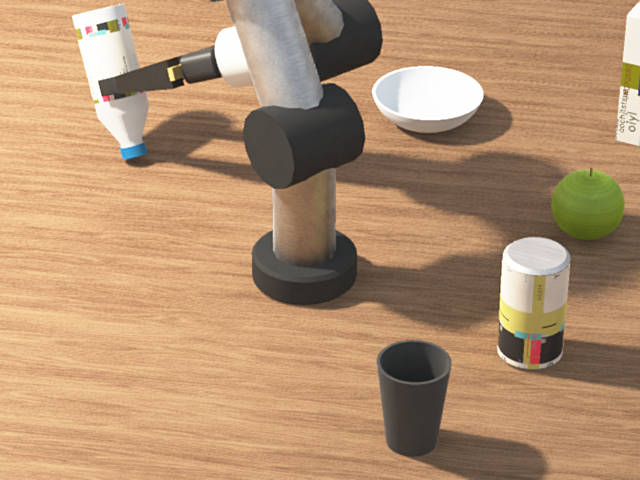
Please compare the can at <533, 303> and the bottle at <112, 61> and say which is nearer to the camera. The can.
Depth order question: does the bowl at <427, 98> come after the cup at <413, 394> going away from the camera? Yes.
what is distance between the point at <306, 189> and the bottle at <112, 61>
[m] Approx. 0.37 metres.
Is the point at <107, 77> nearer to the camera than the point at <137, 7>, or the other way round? The point at <107, 77>.
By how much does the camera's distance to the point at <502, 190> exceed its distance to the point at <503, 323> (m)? Approx. 0.30 metres.
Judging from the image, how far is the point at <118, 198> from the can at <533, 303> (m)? Approx. 0.56 metres.
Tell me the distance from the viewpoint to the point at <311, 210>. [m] Approx. 2.09 metres.
